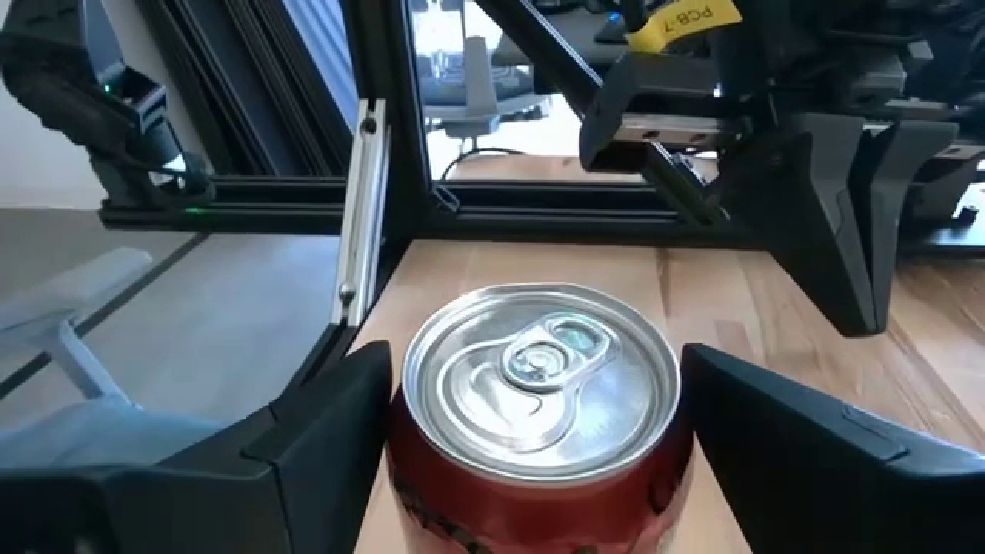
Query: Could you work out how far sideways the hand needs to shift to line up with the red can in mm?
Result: left 4 millimeters
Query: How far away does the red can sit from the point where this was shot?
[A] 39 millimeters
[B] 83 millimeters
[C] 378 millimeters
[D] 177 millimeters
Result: B
